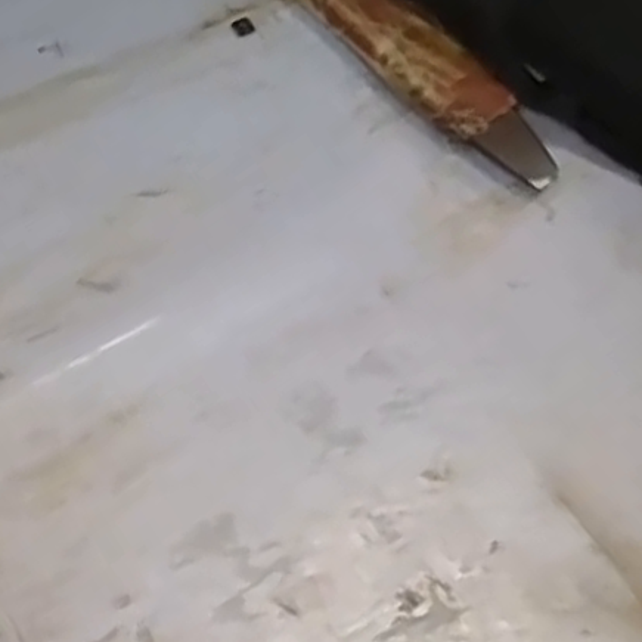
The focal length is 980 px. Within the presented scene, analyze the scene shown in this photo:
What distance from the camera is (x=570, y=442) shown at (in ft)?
1.19

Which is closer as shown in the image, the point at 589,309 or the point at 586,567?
the point at 586,567

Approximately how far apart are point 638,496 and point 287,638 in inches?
5.13

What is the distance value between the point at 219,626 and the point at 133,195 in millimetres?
157

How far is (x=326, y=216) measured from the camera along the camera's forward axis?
38.0 centimetres

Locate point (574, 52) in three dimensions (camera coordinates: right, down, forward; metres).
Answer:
(0.103, -0.110, 0.408)

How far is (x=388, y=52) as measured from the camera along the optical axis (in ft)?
1.31

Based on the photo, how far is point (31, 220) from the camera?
14.17 inches

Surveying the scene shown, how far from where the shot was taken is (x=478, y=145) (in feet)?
1.29

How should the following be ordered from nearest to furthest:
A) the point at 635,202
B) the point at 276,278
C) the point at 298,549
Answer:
the point at 298,549 → the point at 276,278 → the point at 635,202

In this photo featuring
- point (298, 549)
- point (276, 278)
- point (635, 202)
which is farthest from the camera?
point (635, 202)

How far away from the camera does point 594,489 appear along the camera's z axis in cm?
35.8

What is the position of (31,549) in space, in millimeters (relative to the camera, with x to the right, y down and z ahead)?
(-93, 74, 317)

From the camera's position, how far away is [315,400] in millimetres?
353

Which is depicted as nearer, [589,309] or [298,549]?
[298,549]

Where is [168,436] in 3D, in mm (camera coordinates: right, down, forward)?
(-53, 39, 341)

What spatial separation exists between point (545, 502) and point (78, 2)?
0.27m

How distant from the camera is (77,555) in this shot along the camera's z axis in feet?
1.05

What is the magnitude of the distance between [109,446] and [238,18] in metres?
0.19

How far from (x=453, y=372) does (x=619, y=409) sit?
6.0 centimetres

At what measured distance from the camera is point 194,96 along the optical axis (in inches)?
15.55

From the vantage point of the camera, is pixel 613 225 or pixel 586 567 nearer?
pixel 586 567

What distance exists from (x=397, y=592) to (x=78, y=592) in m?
0.10
